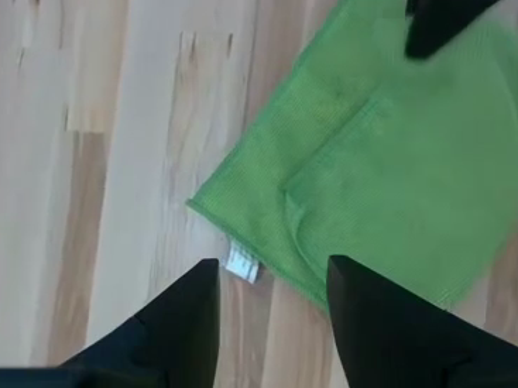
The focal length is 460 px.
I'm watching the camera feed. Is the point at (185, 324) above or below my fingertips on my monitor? below
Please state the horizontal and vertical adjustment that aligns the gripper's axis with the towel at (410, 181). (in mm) right by 104 mm and down by 33 mm
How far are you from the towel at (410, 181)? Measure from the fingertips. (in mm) 211 mm
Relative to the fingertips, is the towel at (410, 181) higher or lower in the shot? higher
